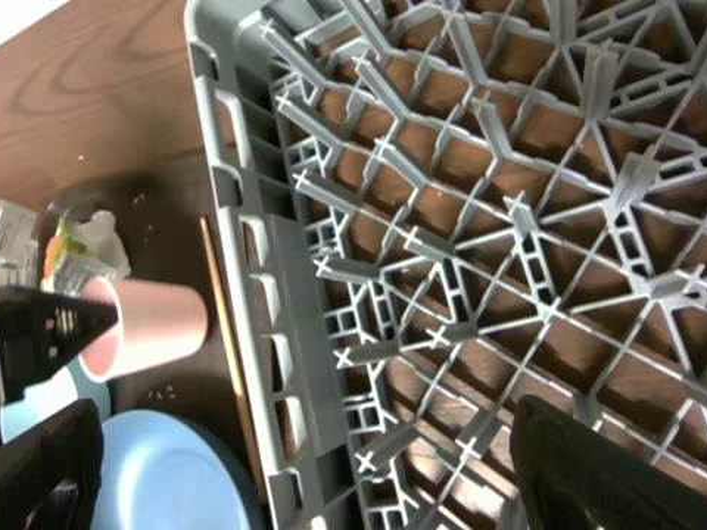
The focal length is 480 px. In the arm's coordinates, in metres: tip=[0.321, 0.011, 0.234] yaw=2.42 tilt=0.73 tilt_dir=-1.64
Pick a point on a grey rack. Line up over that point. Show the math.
Grey rack: pixel (332, 455)
Going straight down, the gripper lands at: (487, 363)
Error right in the picture ≈ -0.096 m
Error up in the picture ≈ -0.062 m
Picture right, in the arm's axes = (cos(yaw), sin(yaw)) = (cos(2.42), sin(2.42)) = (-0.751, 0.661)
Picture up, in the arm's axes = (-sin(yaw), cos(yaw)) = (-0.661, -0.751)
Move = error right * picture right + error up * picture up = -0.096 * (-0.751, 0.661) + (-0.062) * (-0.661, -0.751) = (0.113, -0.017) m
Goal = tip + move = (0.321, 0.011) + (0.113, -0.017) = (0.434, -0.006) m
Distance to move = sqrt(0.113^2 + (-0.017)^2) = 0.114 m
Lined up already (within 0.02 m)? 0.114 >= 0.02, so no
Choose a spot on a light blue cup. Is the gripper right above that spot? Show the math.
Light blue cup: pixel (69, 384)
Going straight down, the gripper lands at: (487, 363)
Error right in the picture ≈ -0.356 m
Error up in the picture ≈ -0.033 m
Picture right, in the arm's axes = (cos(yaw), sin(yaw)) = (cos(2.42), sin(2.42)) = (-0.751, 0.661)
Picture up, in the arm's axes = (-sin(yaw), cos(yaw)) = (-0.661, -0.751)
Move = error right * picture right + error up * picture up = -0.356 * (-0.751, 0.661) + (-0.033) * (-0.661, -0.751) = (0.289, -0.211) m
Goal = tip + move = (0.321, 0.011) + (0.289, -0.211) = (0.610, -0.200) m
Distance to move = sqrt(0.289^2 + (-0.211)^2) = 0.358 m
Lined up (within 0.02 m)? 0.358 >= 0.02, so no
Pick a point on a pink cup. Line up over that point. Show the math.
Pink cup: pixel (155, 336)
Going straight down, the gripper lands at: (487, 363)
Error right in the picture ≈ -0.232 m
Error up in the picture ≈ 0.013 m
Picture right, in the arm's axes = (cos(yaw), sin(yaw)) = (cos(2.42), sin(2.42)) = (-0.751, 0.661)
Picture up, in the arm's axes = (-sin(yaw), cos(yaw)) = (-0.661, -0.751)
Move = error right * picture right + error up * picture up = -0.232 * (-0.751, 0.661) + 0.013 * (-0.661, -0.751) = (0.166, -0.163) m
Goal = tip + move = (0.321, 0.011) + (0.166, -0.163) = (0.487, -0.152) m
Distance to move = sqrt(0.166^2 + (-0.163)^2) = 0.233 m
Lined up already (within 0.02 m)? 0.233 >= 0.02, so no
